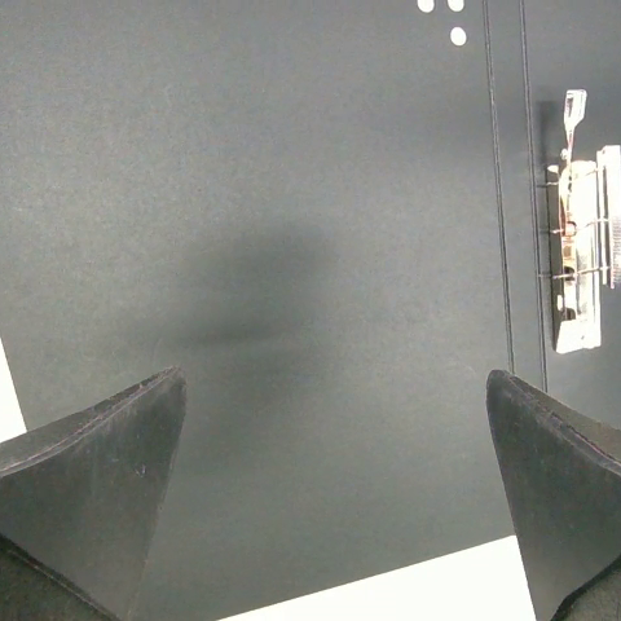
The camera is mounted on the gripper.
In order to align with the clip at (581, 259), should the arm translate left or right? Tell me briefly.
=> Right, no doubt.
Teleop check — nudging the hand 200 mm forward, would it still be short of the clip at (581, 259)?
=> no
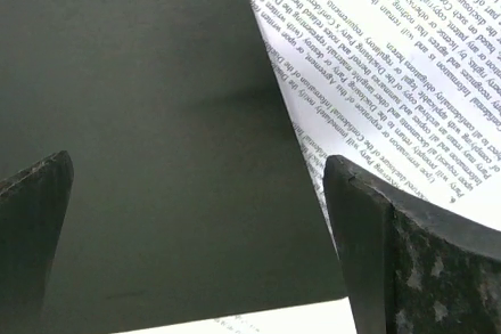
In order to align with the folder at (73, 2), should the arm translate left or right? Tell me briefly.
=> Left, no doubt.
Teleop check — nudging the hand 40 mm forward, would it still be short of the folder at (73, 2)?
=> yes
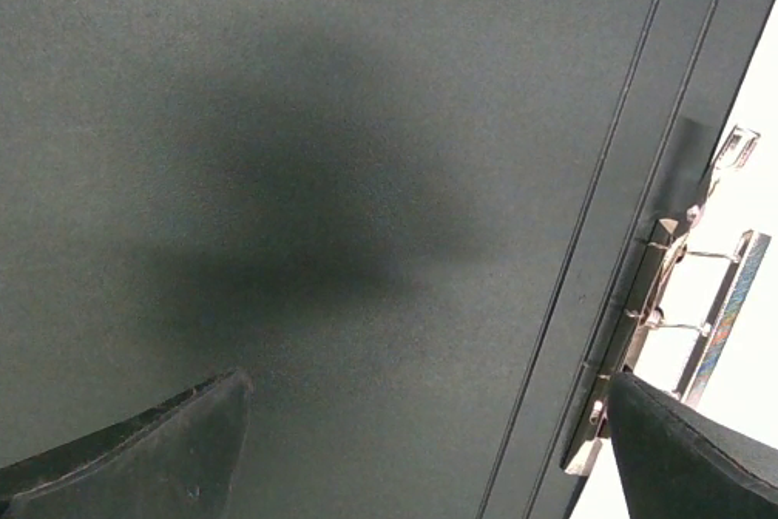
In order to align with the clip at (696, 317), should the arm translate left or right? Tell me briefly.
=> Right, no doubt.
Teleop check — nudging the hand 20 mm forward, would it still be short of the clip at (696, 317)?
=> yes
